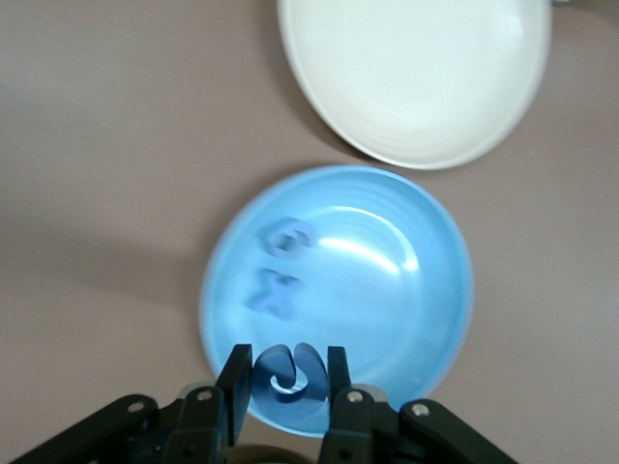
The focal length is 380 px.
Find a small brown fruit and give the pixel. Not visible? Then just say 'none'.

none

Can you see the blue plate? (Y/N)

Y

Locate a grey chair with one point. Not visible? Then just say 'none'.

none

